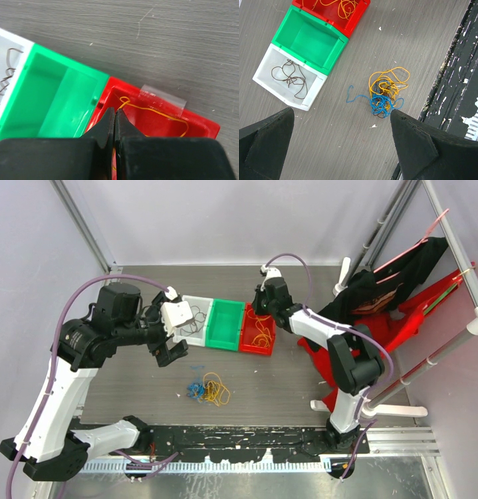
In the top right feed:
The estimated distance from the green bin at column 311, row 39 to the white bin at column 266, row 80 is 18.7 cm.
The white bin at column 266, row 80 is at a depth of 46.3 cm.
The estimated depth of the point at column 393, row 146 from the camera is 45.9 cm.
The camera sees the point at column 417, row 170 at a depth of 9.7 cm.
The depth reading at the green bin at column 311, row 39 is 49.9 cm.
